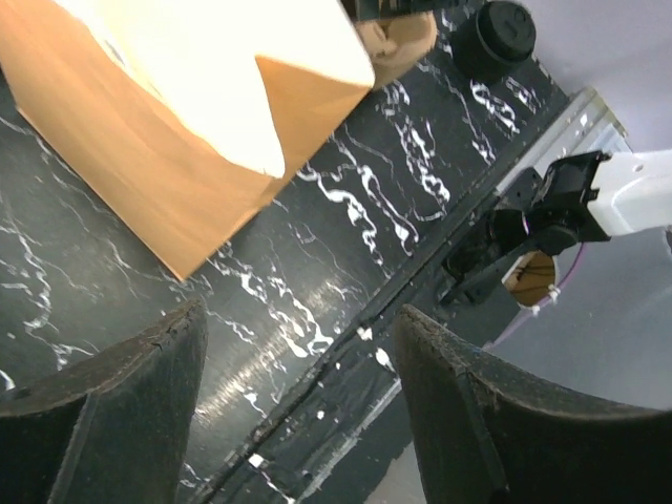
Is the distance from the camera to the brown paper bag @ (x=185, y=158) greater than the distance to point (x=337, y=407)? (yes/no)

no

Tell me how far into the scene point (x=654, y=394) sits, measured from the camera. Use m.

approximately 0.649 m

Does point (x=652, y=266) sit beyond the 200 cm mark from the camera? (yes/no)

no

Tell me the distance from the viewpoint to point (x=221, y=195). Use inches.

approximately 8.6 in

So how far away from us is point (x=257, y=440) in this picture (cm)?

approximately 42.1 cm

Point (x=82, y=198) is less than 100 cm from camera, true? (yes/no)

yes

